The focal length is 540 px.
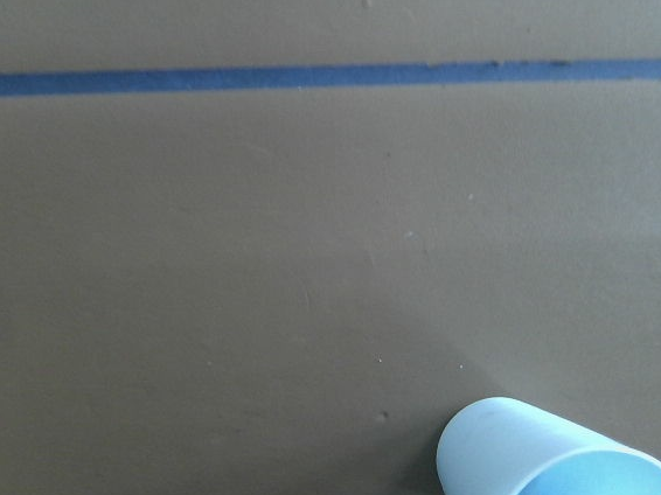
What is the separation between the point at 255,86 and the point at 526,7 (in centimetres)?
13.2

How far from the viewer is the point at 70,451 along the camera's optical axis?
0.239 m

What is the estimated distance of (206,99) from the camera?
0.242 m

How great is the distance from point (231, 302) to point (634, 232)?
197 millimetres

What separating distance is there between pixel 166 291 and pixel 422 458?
144mm

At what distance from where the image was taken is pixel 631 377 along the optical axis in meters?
0.271

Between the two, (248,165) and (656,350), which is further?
(656,350)

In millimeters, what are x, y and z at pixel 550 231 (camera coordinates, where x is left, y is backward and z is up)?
(-105, -264, 7)

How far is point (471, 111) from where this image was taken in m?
0.257

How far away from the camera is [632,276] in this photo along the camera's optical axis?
0.269m

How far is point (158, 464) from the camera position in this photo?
244mm

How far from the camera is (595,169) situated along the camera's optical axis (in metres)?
0.265

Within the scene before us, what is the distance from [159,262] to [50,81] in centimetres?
9.0

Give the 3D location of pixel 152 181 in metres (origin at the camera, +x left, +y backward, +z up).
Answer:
(0.079, -0.240, 0.029)

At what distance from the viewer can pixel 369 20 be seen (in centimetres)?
25.0

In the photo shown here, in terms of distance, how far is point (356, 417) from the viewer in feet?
0.835

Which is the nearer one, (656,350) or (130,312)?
(130,312)

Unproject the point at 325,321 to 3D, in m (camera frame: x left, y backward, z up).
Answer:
(0.002, -0.252, -0.034)

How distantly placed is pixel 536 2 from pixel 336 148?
0.382 ft

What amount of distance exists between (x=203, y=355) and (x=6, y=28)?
165 millimetres
